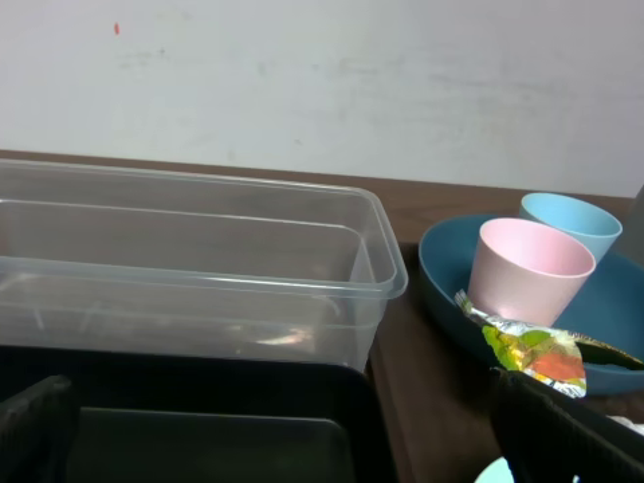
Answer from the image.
Which side of the pink cup do I nudge, left or right, so it ends up farther from the middle of the image? Answer in JSON.
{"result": "left"}
Would tapping the pink cup from the left move it closer to the middle of the image? Answer in JSON.
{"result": "no"}
